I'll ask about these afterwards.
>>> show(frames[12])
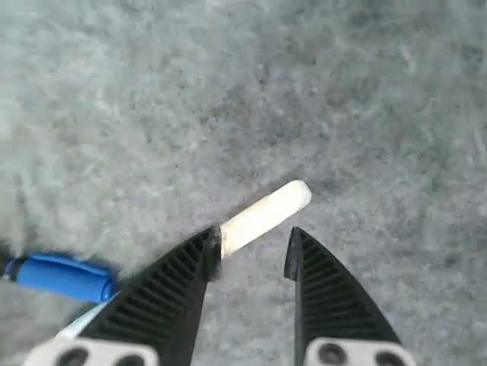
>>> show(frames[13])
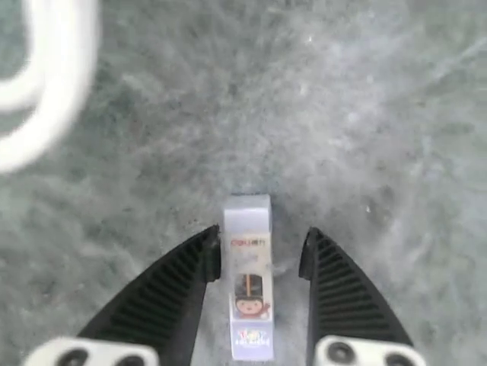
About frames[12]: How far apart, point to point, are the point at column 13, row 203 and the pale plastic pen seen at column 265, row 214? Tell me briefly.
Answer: Somewhere around 11.5 cm.
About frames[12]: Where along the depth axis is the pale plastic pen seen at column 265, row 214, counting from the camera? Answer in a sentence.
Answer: That's 14.2 cm.
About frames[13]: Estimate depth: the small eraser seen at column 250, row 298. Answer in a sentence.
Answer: It's about 14.0 cm away.
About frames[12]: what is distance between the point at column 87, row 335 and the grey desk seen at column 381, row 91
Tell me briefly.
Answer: 11.9 cm
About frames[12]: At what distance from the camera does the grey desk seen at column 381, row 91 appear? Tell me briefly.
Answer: Close to 12.6 cm.
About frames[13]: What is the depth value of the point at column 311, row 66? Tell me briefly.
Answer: 13.6 cm, roughly.
